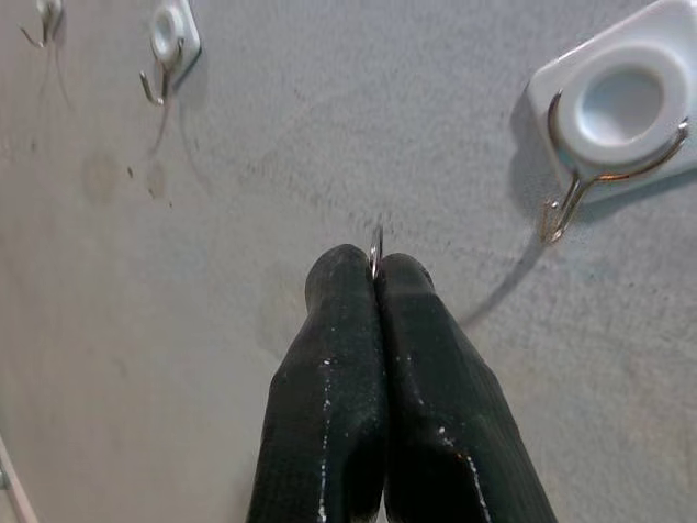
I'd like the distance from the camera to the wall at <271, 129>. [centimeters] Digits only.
21.3
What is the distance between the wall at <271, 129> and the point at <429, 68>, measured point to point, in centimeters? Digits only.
8.8
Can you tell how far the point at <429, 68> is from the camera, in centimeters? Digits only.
15.3
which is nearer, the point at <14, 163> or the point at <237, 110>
point at <237, 110>
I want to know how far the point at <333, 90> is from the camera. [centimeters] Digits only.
18.4
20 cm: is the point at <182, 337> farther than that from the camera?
yep
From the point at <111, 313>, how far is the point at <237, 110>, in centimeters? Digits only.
24.9
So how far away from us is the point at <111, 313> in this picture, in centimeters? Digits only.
38.5
